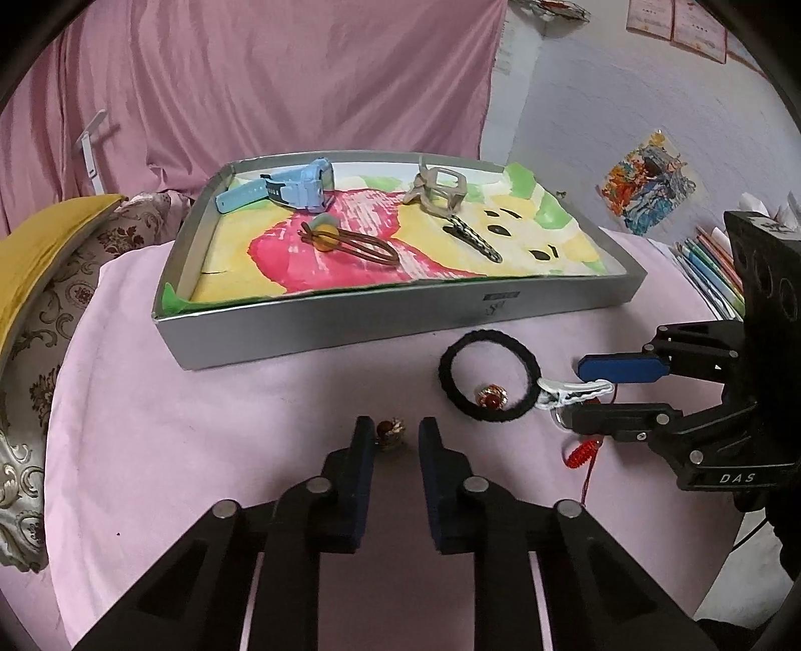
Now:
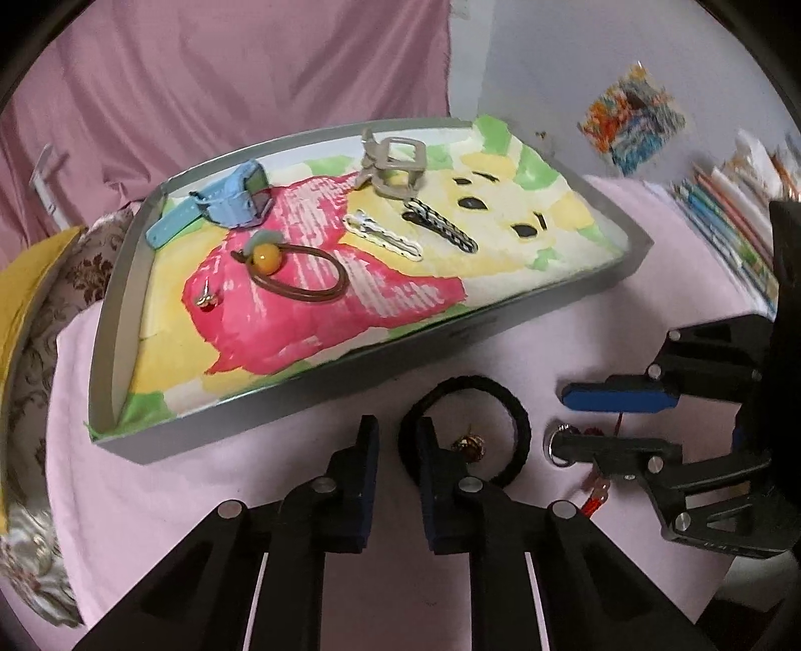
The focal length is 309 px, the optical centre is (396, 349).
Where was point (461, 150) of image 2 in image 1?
[492, 191]
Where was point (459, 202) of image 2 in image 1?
[489, 227]
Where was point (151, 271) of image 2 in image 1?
[216, 228]
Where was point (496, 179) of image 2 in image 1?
[519, 216]
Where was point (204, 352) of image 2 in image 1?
[271, 287]
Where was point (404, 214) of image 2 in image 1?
[445, 227]
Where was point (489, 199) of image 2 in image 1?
[512, 229]
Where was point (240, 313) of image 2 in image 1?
[304, 268]
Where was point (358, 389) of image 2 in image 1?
[404, 335]
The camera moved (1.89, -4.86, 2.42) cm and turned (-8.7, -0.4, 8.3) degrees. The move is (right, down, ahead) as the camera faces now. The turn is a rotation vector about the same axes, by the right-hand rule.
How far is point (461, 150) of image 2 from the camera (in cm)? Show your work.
In image 1: (492, 191)
Lens distortion: too large to triangulate
Depth ≈ 27.7 cm
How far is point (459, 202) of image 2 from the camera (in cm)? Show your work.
In image 1: (489, 227)
Lens distortion: too large to triangulate
Depth ≈ 21.4 cm
